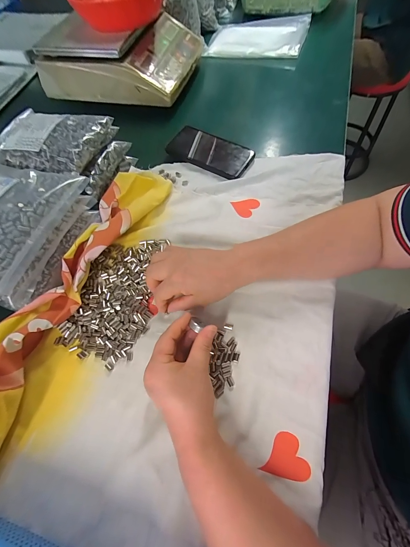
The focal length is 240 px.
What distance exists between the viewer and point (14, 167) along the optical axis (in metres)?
0.381

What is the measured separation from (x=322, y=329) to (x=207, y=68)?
0.745 metres

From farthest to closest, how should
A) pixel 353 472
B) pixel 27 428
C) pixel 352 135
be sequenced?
pixel 352 135 > pixel 353 472 > pixel 27 428

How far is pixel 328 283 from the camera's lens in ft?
1.067

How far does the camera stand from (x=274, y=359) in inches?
11.10

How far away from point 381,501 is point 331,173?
0.504 meters

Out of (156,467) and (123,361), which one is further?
(123,361)

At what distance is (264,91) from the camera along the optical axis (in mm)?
615

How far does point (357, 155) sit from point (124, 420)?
1.705 m

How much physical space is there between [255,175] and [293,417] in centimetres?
37.9

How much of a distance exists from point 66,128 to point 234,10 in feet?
2.735

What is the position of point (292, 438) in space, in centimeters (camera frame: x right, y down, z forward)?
(9.3, 17.8, 24.0)

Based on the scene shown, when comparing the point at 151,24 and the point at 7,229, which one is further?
the point at 151,24

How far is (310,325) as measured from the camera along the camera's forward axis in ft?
0.988

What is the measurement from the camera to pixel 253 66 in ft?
2.209

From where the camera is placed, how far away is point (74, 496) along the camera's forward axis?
0.740ft

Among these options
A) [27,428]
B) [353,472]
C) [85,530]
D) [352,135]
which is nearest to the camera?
[85,530]

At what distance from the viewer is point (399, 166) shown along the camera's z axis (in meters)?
1.547

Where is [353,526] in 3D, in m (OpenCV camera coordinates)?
(0.199, 0.341, 0.292)

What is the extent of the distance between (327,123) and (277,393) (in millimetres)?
537

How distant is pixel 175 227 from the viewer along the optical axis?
0.390 meters

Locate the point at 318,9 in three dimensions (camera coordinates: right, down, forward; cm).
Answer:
(31.1, -71.5, 73.3)

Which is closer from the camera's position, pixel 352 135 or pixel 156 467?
pixel 156 467
